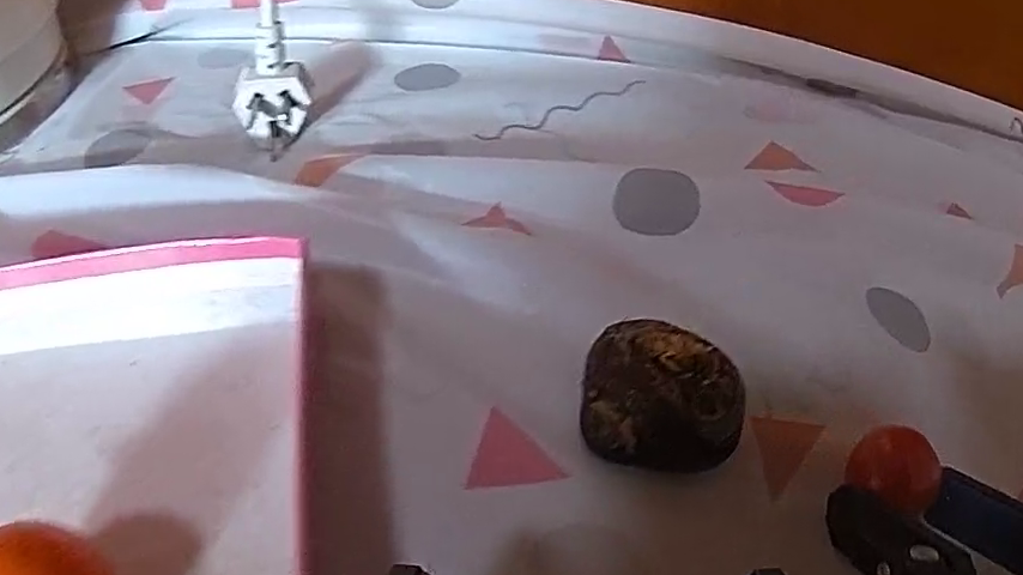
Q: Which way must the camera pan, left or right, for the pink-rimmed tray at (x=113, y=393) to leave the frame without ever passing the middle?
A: right
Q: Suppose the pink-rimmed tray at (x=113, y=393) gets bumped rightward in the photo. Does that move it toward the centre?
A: yes
